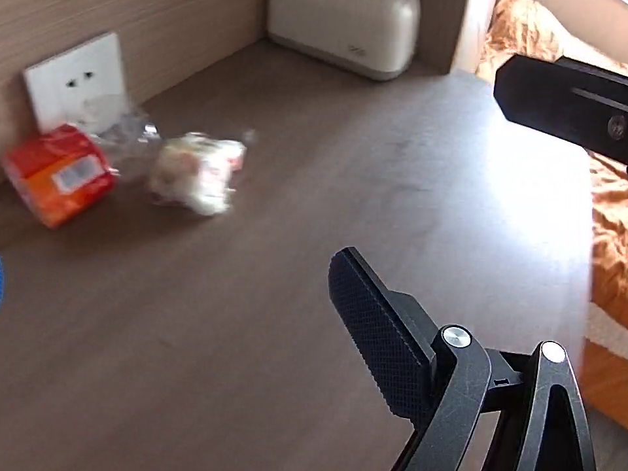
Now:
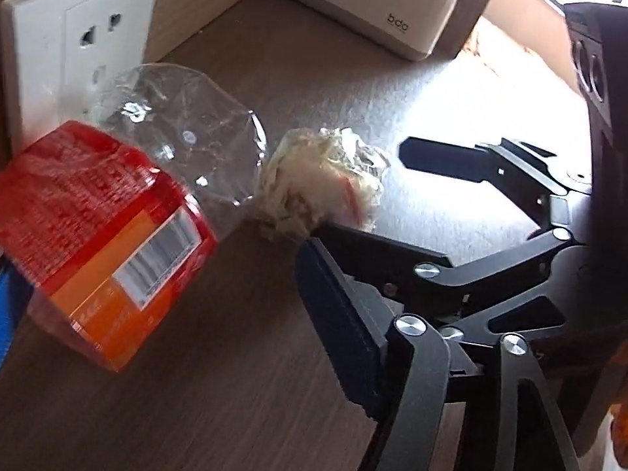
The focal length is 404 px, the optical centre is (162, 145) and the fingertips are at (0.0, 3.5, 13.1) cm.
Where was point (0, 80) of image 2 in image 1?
[31, 104]
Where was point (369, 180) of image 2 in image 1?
[205, 156]
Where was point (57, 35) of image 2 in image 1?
[52, 84]
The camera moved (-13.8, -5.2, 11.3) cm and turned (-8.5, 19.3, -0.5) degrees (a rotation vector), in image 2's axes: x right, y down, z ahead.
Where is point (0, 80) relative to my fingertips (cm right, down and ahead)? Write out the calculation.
In image 1: (31, 104)
Lens distortion: small
Without the rotation = (31, 104) rotated by (8.5, -19.3, 0.5) degrees = (-152, 25)
Disparity in x = -152 - 0 = -152 px
Pixels from centre = -152 - 162 = -314 px
Depth = (focal length · move right - pixels from centre · move ahead) / disparity = (404 · (-13.8) - (-314) · 11.3) / (-152) = (-5575.2 - (-3548.2)) / (-152) = -2027 / (-152) = 13.3 cm
Right of the camera ≈ -5.7 cm
Down from the camera ≈ -2.3 cm
From the fingertips = (right, down, depth) - fingertips = (-5.7, -2.3, 13.3) - (0.0, 3.5, 13.1) = (-5.7, -5.8, 0.2) cm
If I closed now, would that point be between the fingertips? no
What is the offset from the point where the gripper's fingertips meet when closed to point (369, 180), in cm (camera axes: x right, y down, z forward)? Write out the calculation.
In image 1: (205, 156)
Lens distortion: large, but it has little effect on this depth
Without the rotation = (205, 156) rotated by (8.5, -19.3, 0.5) degrees = (67, 95)
Disparity in x = 67 - 369 = -302 px
Pixels from centre = 67 - 162 = -95 px
Depth = (focal length · move right - pixels from centre · move ahead) / disparity = (404 · (-13.8) - (-95) · 11.3) / (-302) = (-5575.2 - (-1073.5)) / (-302) = -4501.7 / (-302) = 14.9 cm
Right of the camera ≈ 8.5 cm
Down from the camera ≈ 1.4 cm
From the fingertips = (right, down, depth) - fingertips = (8.5, 1.4, 14.9) - (0.0, 3.5, 13.1) = (8.5, -2.1, 1.8) cm
If I closed now, would that point be between the fingertips? no
